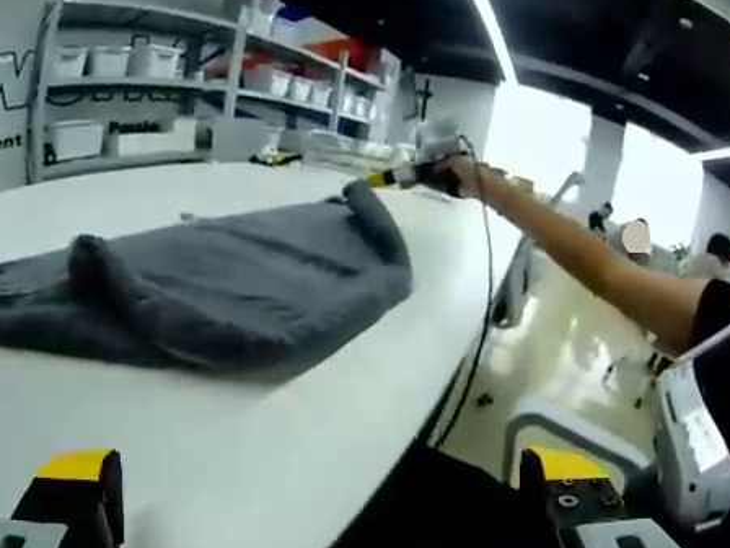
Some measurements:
depth offset the surface at column 408, row 214 relative to the towel at column 196, row 292	0.6 meters.
depth offset the surface at column 388, row 137 relative to the surface at column 238, row 415	5.3 meters.
depth offset the surface at column 523, row 165 relative to the surface at column 158, row 121	2.8 meters.
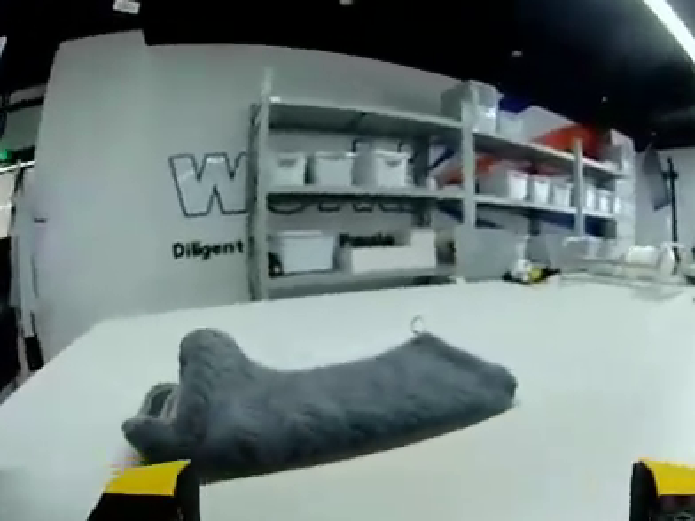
depth offset the surface at column 236, row 243 relative to the grey folded towel at column 314, row 397	2.4 meters.
depth offset the surface at column 412, row 199 relative to the surface at column 328, row 238	0.6 meters.
